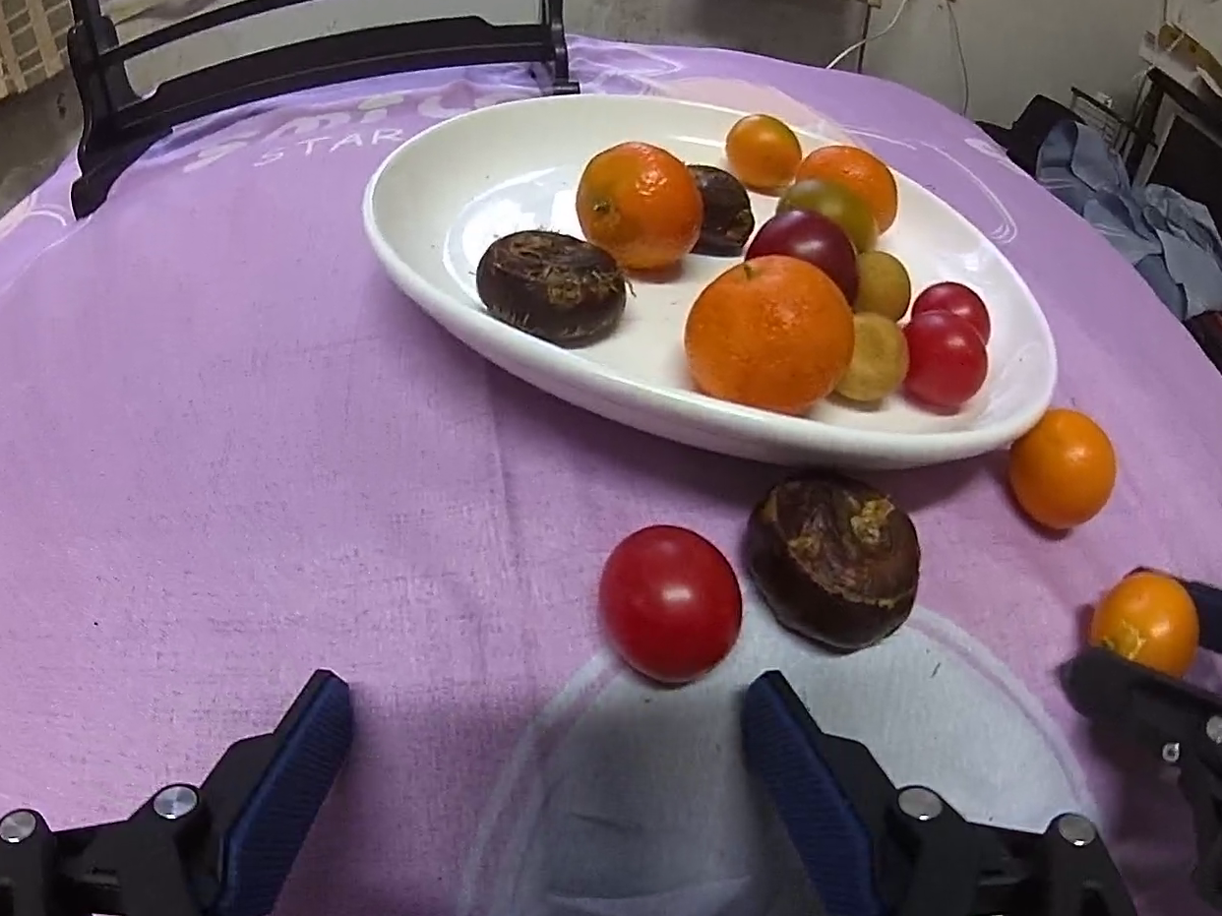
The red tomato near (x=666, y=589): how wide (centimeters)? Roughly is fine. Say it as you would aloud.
three centimetres
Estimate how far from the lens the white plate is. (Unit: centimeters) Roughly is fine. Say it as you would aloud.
twenty-two centimetres
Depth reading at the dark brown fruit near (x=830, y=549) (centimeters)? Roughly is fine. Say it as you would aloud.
twelve centimetres
